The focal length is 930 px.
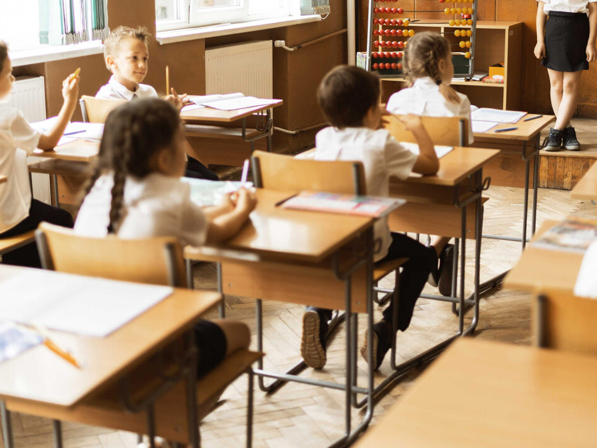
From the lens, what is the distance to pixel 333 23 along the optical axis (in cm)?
750

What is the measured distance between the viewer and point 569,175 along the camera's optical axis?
19.1ft

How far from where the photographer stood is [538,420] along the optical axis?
139 cm

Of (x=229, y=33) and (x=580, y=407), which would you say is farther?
(x=229, y=33)

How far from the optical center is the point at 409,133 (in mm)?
3588

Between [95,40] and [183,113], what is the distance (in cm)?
97

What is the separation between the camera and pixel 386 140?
2.94m

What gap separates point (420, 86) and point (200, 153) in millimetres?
1343

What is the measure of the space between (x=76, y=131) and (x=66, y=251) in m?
1.87

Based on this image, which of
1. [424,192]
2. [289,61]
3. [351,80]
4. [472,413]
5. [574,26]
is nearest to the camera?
[472,413]

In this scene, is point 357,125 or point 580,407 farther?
point 357,125

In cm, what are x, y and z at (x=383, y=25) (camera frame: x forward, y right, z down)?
(724, 66, -155)

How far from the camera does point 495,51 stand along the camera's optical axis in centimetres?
727

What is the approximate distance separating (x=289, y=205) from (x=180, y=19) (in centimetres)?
378

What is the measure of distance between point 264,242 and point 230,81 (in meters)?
4.21

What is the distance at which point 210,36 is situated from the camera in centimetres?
604

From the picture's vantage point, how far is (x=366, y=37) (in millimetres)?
7748

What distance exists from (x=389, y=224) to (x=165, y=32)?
2.85 metres

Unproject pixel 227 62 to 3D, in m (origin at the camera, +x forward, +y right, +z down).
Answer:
(6.23, -0.47, -1.07)

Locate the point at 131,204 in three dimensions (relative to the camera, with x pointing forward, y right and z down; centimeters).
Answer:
(219, -39, -5)

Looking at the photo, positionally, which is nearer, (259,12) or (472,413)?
(472,413)

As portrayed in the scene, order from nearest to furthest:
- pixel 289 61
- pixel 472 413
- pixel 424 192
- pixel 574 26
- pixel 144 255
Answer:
1. pixel 472 413
2. pixel 144 255
3. pixel 424 192
4. pixel 574 26
5. pixel 289 61

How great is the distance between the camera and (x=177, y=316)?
1.81 metres
